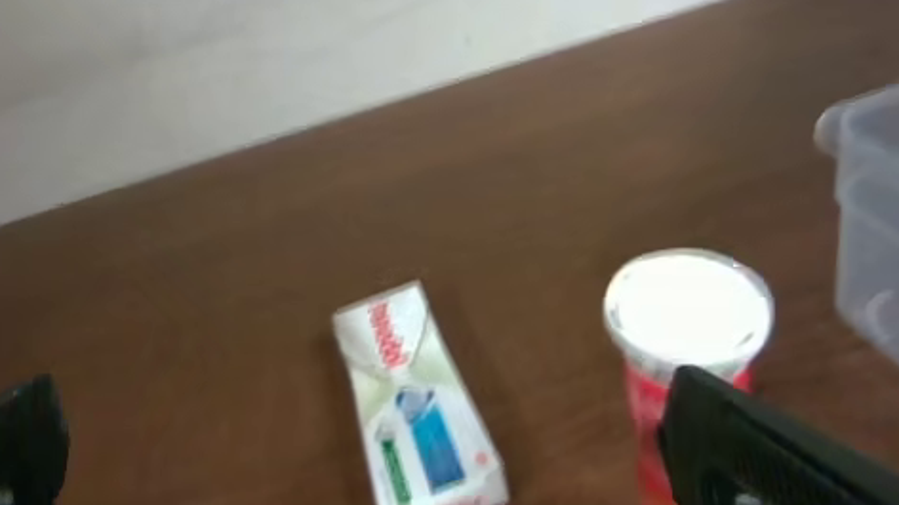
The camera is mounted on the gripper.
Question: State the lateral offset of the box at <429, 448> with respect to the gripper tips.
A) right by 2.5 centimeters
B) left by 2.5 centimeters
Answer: A

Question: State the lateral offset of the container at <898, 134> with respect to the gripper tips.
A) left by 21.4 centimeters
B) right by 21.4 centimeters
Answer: B

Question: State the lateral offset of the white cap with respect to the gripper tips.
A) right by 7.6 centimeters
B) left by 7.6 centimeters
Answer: A

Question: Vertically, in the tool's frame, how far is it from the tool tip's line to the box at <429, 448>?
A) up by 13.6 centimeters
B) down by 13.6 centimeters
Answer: B

